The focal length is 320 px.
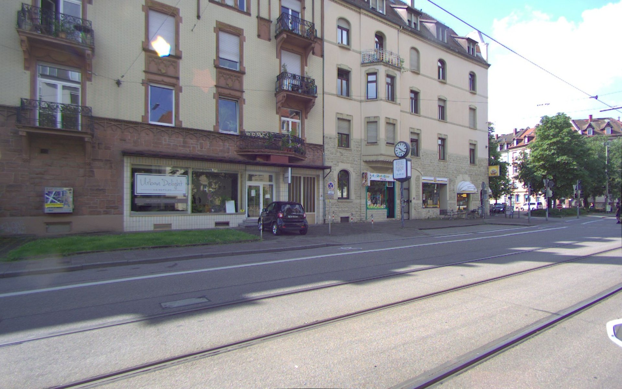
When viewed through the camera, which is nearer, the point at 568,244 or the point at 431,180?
the point at 568,244

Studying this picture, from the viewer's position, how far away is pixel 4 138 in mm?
12689

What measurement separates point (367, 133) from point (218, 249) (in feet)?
51.9

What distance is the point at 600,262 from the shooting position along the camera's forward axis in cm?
790

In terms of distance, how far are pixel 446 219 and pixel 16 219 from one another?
25519 mm

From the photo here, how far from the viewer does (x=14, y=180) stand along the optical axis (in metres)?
12.8

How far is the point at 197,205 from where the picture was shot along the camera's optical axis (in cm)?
2205

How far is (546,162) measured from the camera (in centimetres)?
4814

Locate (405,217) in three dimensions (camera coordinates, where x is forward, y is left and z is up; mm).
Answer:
(25913, -7474, -1583)

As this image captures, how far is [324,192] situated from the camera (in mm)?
21480

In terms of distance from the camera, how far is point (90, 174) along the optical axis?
1425 centimetres

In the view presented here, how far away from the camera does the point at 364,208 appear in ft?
76.5

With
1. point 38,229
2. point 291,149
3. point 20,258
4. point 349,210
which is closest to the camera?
point 20,258

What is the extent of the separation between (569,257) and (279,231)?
11.0 metres

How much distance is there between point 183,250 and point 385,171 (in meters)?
17.8

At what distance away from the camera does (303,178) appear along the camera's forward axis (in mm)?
20839

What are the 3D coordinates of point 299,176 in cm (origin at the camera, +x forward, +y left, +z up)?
(2066, 90, 127)

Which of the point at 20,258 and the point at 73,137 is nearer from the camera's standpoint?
the point at 20,258

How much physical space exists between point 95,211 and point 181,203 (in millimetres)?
5378

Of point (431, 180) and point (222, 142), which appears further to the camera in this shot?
point (431, 180)

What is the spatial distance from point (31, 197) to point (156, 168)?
19.2ft

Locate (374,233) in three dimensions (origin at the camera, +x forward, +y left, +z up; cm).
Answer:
(1618, -310, -177)

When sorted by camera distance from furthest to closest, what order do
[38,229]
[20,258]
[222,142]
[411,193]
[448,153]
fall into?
[448,153] → [411,193] → [222,142] → [38,229] → [20,258]
